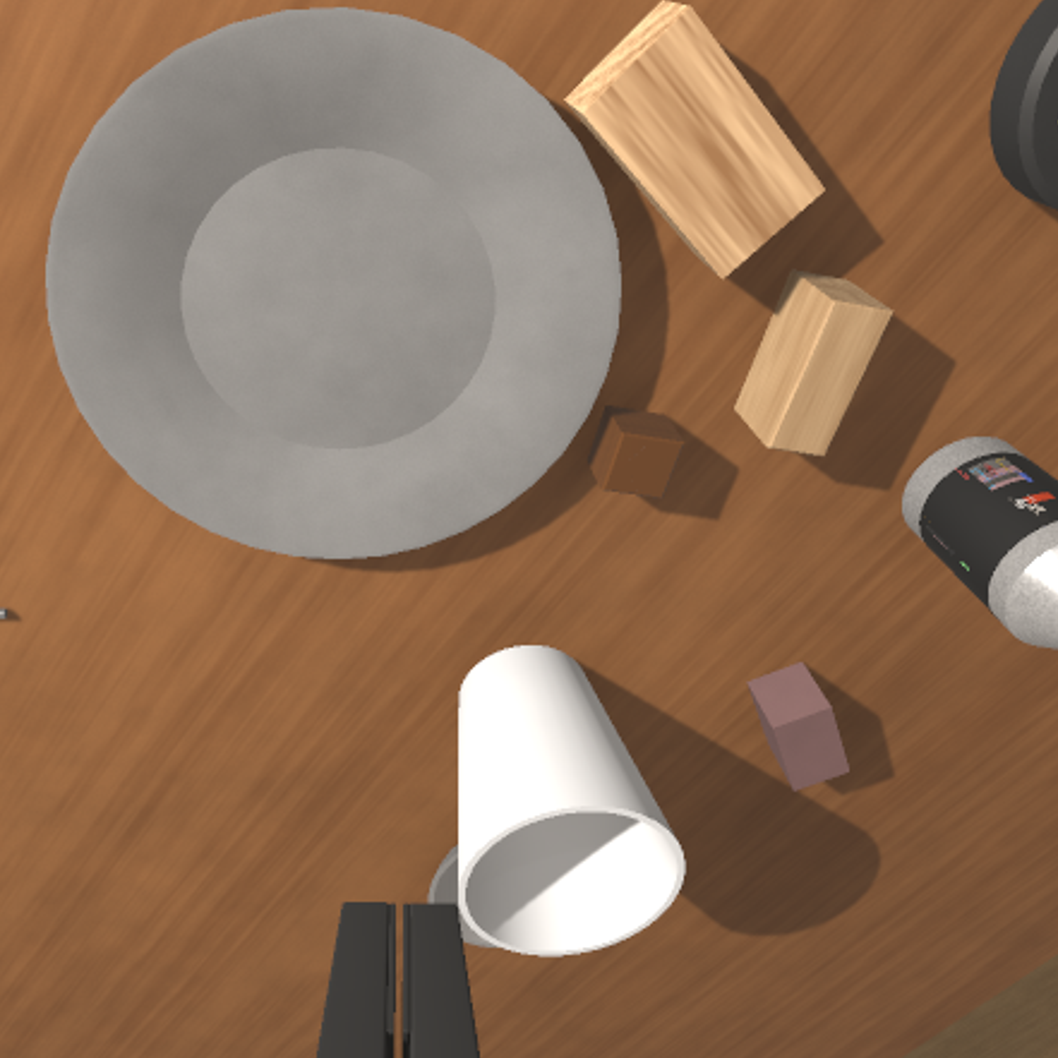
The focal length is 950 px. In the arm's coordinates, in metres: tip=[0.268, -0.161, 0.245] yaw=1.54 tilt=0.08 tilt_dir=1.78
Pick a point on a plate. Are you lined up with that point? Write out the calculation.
Plate: pixel (332, 284)
Where the gripper would land: (350, 272)
Error right in the picture ≈ -0.007 m
Error up in the picture ≈ -0.004 m
Picture right, in the arm's axes = (cos(yaw), sin(yaw)) = (cos(1.54), sin(1.54)) = (0.031, 1.000)
Picture up, in the arm's axes = (-sin(yaw), cos(yaw)) = (-1.000, 0.031)
Move = error right * picture right + error up * picture up = -0.007 * (0.031, 1.000) + (-0.004) * (-1.000, 0.031) = (0.004, -0.007) m
New position = tip + move = (0.268, -0.161) + (0.004, -0.007) = (0.272, -0.168) m
Length of the move = sqrt(0.004^2 + (-0.007)^2) = 0.008 m
Lined up (within 0.02 m)? 0.008 < 0.02, so yes
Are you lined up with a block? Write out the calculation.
Block: pixel (694, 137)
Where the gripper would land: (350, 272)
Error right in the picture ≈ 0.113 m
Error up in the picture ≈ 0.052 m
Picture right, in the arm's axes = (cos(yaw), sin(yaw)) = (cos(1.54), sin(1.54)) = (0.031, 1.000)
Picture up, in the arm's axes = (-sin(yaw), cos(yaw)) = (-1.000, 0.031)
Move = error right * picture right + error up * picture up = 0.113 * (0.031, 1.000) + 0.052 * (-1.000, 0.031) = (-0.048, 0.115) m
New position = tip + move = (0.268, -0.161) + (-0.048, 0.115) = (0.220, -0.046) m
Length of the move = sqrt((-0.048)^2 + 0.115^2) = 0.125 m
Lined up (within 0.02 m)? 0.125 >= 0.02, so no
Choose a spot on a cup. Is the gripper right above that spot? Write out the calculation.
Cup: pixel (538, 771)
Where the gripper would land: (350, 272)
Error right in the picture ≈ 0.068 m
Error up in the picture ≈ -0.176 m
Picture right, in the arm's axes = (cos(yaw), sin(yaw)) = (cos(1.54), sin(1.54)) = (0.031, 1.000)
Picture up, in the arm's axes = (-sin(yaw), cos(yaw)) = (-1.000, 0.031)
Move = error right * picture right + error up * picture up = 0.068 * (0.031, 1.000) + (-0.176) * (-1.000, 0.031) = (0.178, 0.063) m
New position = tip + move = (0.268, -0.161) + (0.178, 0.063) = (0.446, -0.098) m
Length of the move = sqrt(0.178^2 + 0.063^2) = 0.189 m
Lined up (within 0.02 m)? 0.189 >= 0.02, so no
